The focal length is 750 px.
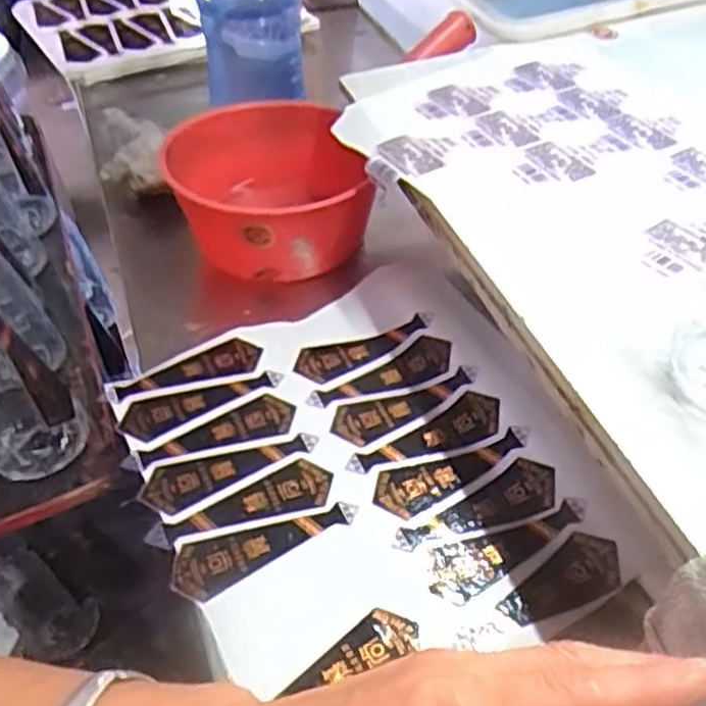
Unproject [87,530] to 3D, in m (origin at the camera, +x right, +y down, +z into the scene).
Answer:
(-0.218, 0.147, 0.638)

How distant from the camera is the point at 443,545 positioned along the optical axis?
431 millimetres

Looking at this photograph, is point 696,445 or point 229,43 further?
point 229,43

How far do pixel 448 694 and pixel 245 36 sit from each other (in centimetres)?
71.2

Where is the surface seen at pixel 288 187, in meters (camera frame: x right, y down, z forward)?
(-0.058, -0.152, 0.703)

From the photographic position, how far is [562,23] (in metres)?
0.672

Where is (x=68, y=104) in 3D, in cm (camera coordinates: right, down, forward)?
(-84.2, -74.1, 235.9)

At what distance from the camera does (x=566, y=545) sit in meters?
0.424

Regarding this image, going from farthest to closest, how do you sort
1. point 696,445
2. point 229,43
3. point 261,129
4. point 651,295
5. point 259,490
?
point 229,43 > point 261,129 > point 259,490 > point 651,295 > point 696,445

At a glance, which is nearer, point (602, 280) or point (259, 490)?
point (602, 280)

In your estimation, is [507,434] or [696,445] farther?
[507,434]

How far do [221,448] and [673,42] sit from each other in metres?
0.555

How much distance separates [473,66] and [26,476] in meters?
0.492

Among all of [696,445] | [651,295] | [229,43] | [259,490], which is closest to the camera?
[696,445]

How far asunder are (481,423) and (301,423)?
0.393 ft

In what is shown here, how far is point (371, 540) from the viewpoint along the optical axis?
43.3 centimetres

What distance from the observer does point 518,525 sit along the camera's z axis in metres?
0.438

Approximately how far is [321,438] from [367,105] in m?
0.276

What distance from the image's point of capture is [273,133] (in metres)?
0.667

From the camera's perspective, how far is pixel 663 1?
0.682 metres

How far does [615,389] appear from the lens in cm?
35.6

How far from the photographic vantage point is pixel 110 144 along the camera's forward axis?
0.734m

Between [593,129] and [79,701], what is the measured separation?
488 mm
